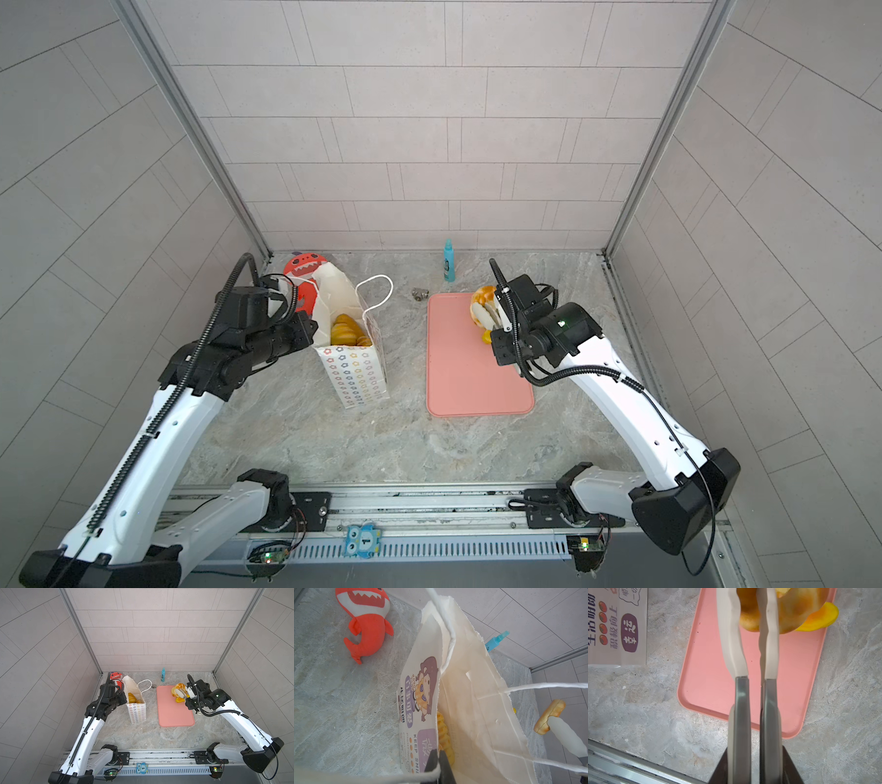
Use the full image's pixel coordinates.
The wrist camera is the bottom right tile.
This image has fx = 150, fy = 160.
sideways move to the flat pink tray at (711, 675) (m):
0.09 left
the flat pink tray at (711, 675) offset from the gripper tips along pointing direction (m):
0.22
